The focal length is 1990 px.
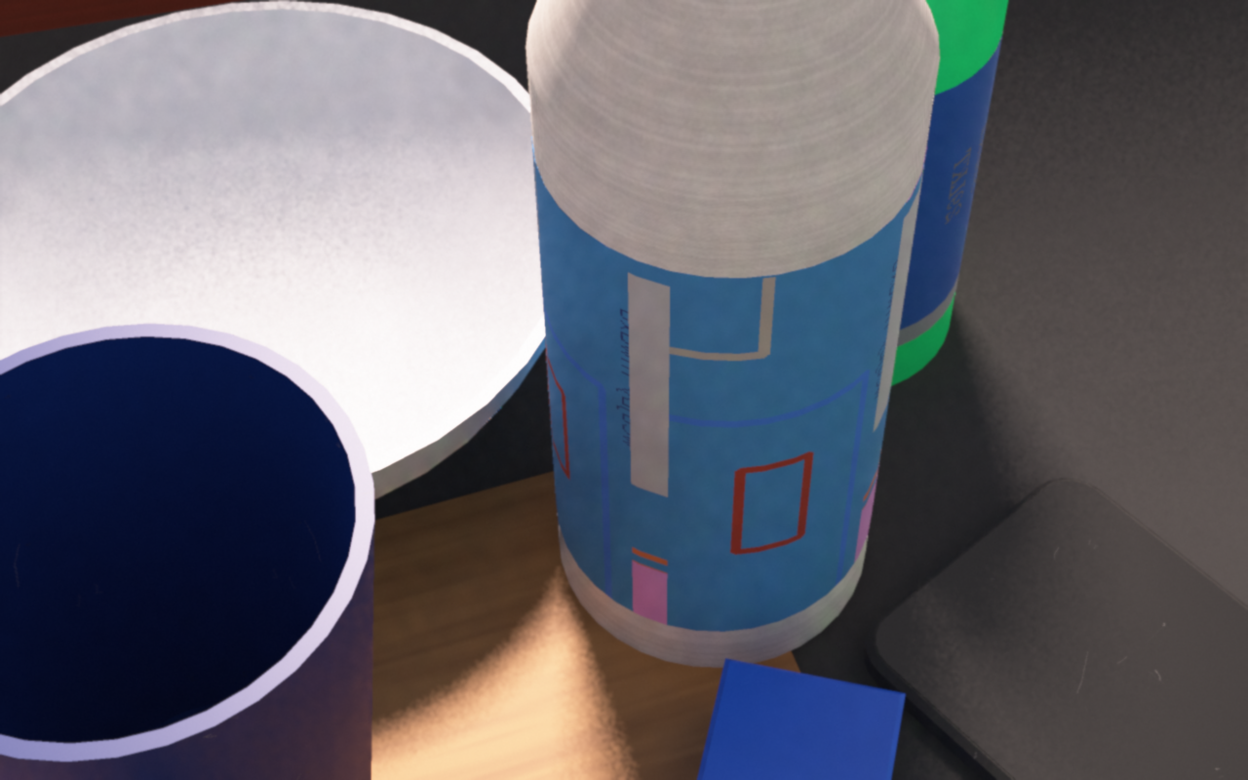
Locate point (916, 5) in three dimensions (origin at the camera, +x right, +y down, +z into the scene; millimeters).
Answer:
(48, -63, 327)

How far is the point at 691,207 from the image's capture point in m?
0.319

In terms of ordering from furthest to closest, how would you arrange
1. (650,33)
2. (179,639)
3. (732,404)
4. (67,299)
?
(67,299)
(179,639)
(732,404)
(650,33)

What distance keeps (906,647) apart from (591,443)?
9.1 cm

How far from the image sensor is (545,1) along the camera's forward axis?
13.11 inches

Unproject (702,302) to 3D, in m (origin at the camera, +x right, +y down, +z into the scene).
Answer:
(0.013, -0.015, 0.336)

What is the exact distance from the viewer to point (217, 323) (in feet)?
1.600

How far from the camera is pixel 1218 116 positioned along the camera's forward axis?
538 mm

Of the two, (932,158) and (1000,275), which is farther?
(1000,275)

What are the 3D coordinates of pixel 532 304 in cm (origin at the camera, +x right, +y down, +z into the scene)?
(-2.1, -2.0, 45.9)

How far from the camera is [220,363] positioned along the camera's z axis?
1.145ft

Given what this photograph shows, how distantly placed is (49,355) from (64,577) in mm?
53

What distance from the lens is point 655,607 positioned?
417mm

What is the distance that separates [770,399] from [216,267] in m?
0.194

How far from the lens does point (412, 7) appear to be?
57.0cm

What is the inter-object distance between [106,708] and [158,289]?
0.127 meters

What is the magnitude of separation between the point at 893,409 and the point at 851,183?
16.4 centimetres

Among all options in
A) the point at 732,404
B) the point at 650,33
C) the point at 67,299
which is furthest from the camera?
the point at 67,299

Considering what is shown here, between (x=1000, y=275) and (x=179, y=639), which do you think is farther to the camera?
(x=1000, y=275)

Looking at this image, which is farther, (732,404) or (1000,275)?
(1000,275)

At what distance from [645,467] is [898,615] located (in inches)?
3.32

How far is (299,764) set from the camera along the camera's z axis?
1.090ft

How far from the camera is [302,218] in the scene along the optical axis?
0.506 m
